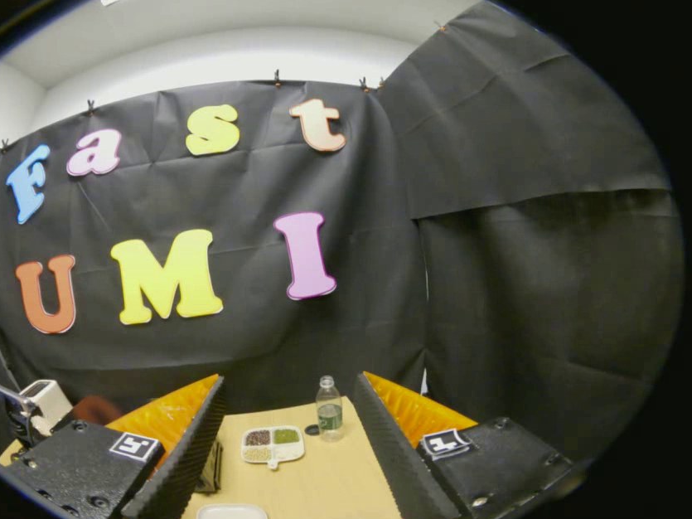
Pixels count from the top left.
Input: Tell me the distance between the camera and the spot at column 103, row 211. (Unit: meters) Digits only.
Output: 0.601
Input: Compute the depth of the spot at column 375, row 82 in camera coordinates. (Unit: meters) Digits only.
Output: 1.098
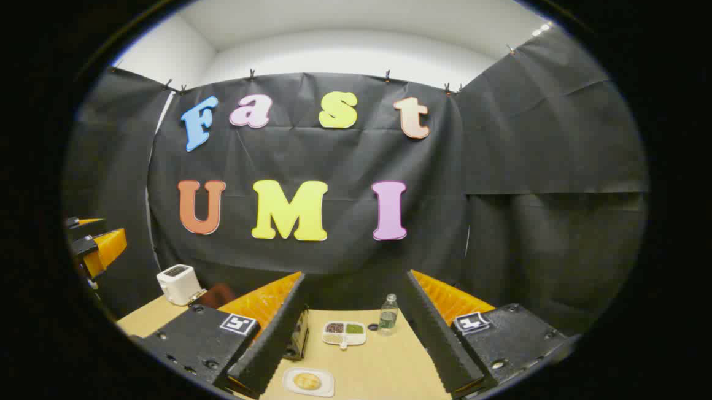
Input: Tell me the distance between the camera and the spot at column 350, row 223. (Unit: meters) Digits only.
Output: 0.911
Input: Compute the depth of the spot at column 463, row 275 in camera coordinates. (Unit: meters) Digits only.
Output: 0.906
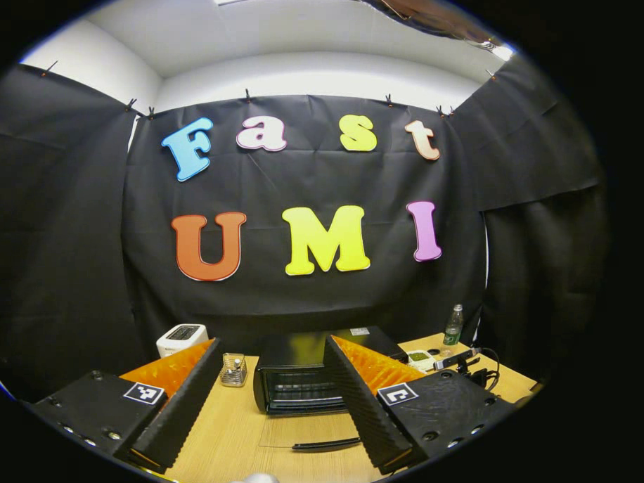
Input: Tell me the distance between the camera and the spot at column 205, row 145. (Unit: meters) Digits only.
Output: 0.774
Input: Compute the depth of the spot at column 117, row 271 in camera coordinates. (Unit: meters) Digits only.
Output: 0.583
